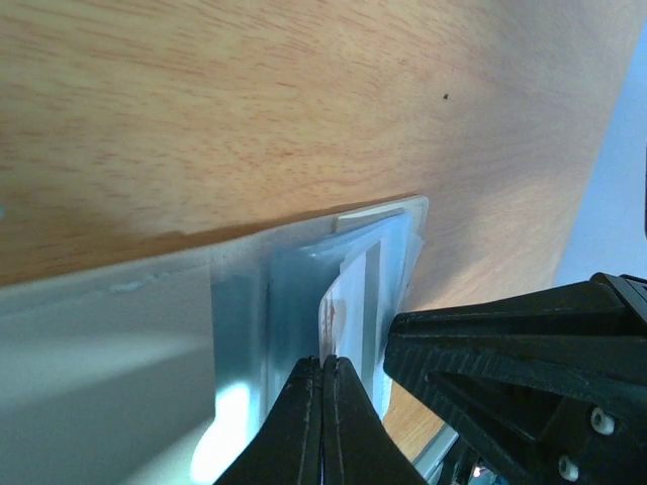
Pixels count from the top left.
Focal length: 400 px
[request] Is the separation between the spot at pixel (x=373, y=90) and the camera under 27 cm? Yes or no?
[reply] Yes
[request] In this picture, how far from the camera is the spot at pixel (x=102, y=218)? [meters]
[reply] Estimated at 0.065 m.
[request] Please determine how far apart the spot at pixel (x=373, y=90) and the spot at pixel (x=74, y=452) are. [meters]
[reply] Roughly 0.107 m.
